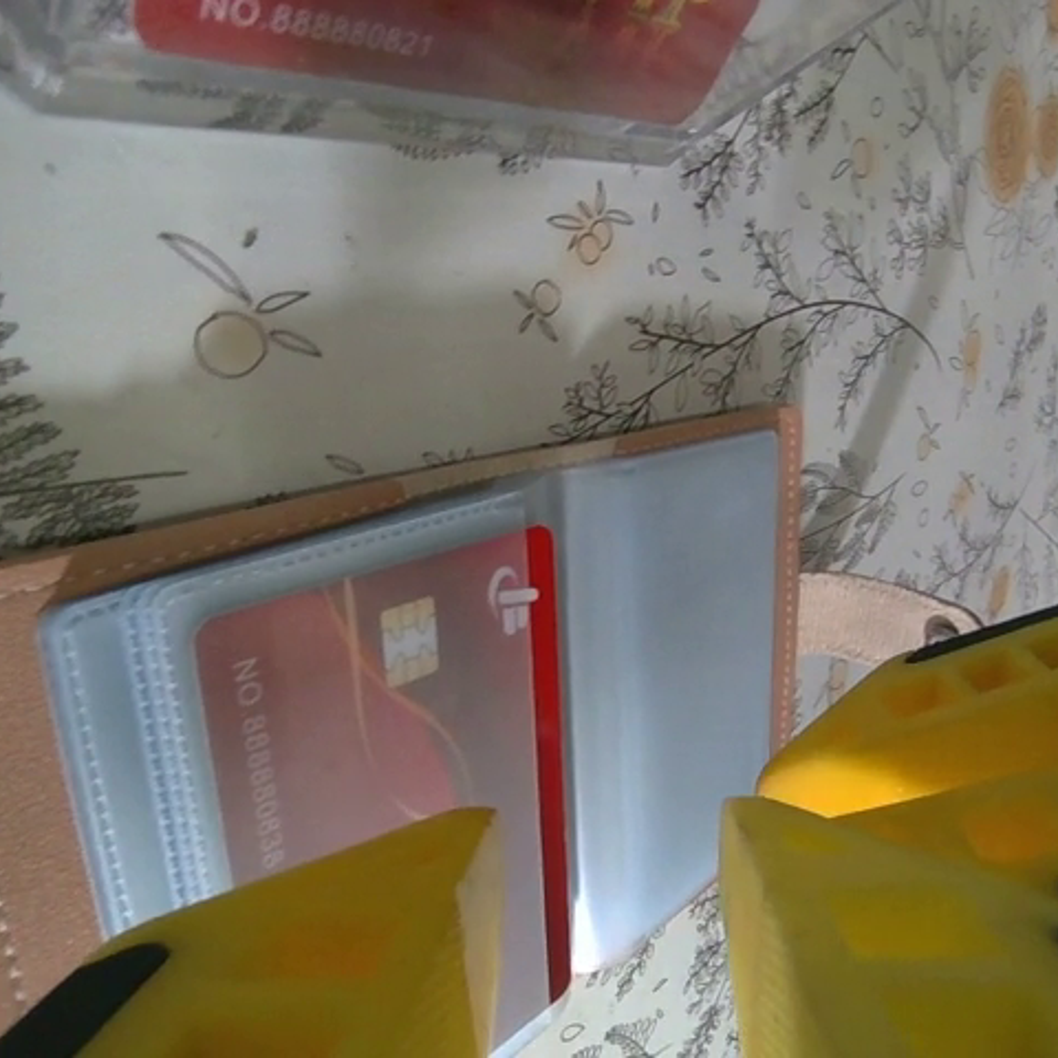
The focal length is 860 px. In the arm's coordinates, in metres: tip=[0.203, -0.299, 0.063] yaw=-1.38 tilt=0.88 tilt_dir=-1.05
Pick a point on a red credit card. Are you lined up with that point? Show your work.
Red credit card: at (640, 60)
Where the gripper would land if it went straight down: (412, 749)
Error right in the picture ~ 0.039 m
Error up in the picture ~ 0.093 m
Picture right, in the arm's axes = (cos(yaw), sin(yaw)) = (cos(-1.38), sin(-1.38)) = (0.190, -0.982)
Picture up, in the arm's axes = (-sin(yaw), cos(yaw)) = (0.982, 0.190)
Move = error right * picture right + error up * picture up = 0.039 * (0.190, -0.982) + 0.093 * (0.982, 0.190) = (0.099, -0.021) m
Goal = tip + move = (0.203, -0.299) + (0.099, -0.021) = (0.302, -0.320) m
Length of the move = sqrt(0.099**2 + (-0.021)**2) = 0.101 m
Lined up (within 0.02 m)? 0.101 >= 0.02, so no
